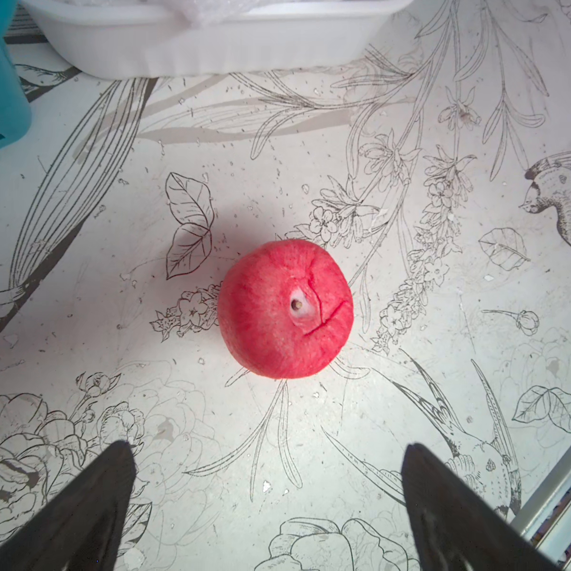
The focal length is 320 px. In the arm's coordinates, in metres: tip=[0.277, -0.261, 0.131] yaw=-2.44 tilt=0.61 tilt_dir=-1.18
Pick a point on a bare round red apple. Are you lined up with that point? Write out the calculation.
Bare round red apple: at (287, 316)
Spot straight below the gripper: (233, 381)
Offset right in the picture ≈ 0.018 m
Offset up in the picture ≈ 0.040 m
Picture right, in the arm's axes = (cos(yaw), sin(yaw)) = (cos(-2.44), sin(-2.44)) = (-0.764, -0.645)
Picture up, in the arm's axes = (-sin(yaw), cos(yaw)) = (0.645, -0.764)
Move = offset right · picture right + offset up · picture up = 0.018 · (-0.764, -0.645) + 0.040 · (0.645, -0.764) = (0.012, -0.042) m
Goal = tip + move = (0.277, -0.261) + (0.012, -0.042) = (0.289, -0.303) m
Distance to move = √(0.012² + (-0.042)²) = 0.044 m
Lined up (within 0.02 m)? 0.044 ≥ 0.02, so no
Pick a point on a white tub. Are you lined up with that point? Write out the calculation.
White tub: at (131, 40)
Spot straight below the gripper: (233, 381)
Offset right in the picture ≈ -0.059 m
Offset up in the picture ≈ 0.173 m
Picture right, in the arm's axes = (cos(yaw), sin(yaw)) = (cos(-2.44), sin(-2.44)) = (-0.764, -0.645)
Picture up, in the arm's axes = (-sin(yaw), cos(yaw)) = (0.645, -0.764)
Move = offset right · picture right + offset up · picture up = -0.059 · (-0.764, -0.645) + 0.173 · (0.645, -0.764) = (0.157, -0.094) m
Goal = tip + move = (0.277, -0.261) + (0.157, -0.094) = (0.434, -0.355) m
Distance to move = √(0.157² + (-0.094)²) = 0.183 m
Lined up (within 0.02 m)? 0.183 ≥ 0.02, so no
